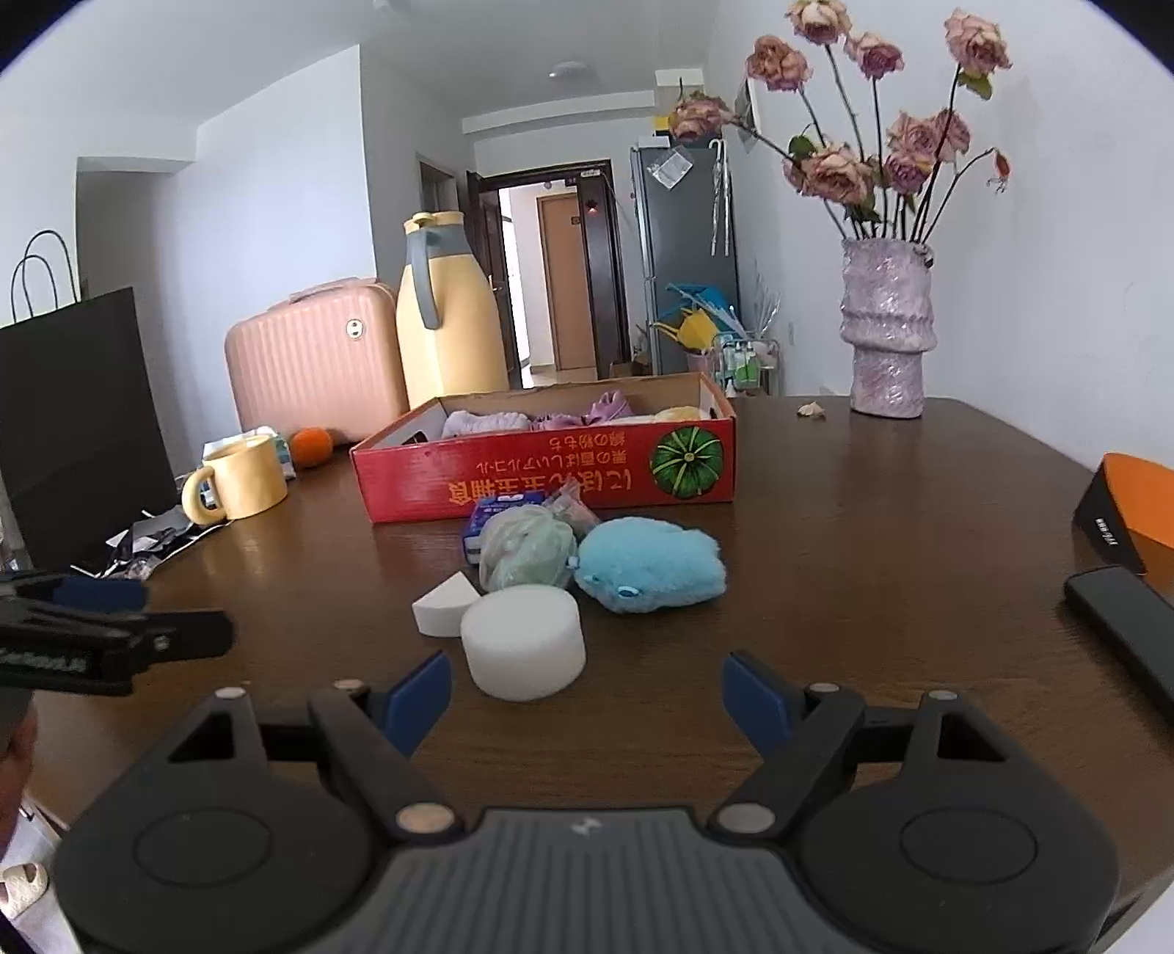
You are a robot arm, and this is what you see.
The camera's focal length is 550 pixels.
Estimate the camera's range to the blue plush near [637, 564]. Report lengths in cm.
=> about 30.2 cm
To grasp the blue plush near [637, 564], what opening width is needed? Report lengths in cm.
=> about 8.2 cm
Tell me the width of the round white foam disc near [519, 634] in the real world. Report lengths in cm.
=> about 5.6 cm
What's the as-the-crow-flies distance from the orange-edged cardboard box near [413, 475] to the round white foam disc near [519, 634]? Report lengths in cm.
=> about 24.9 cm
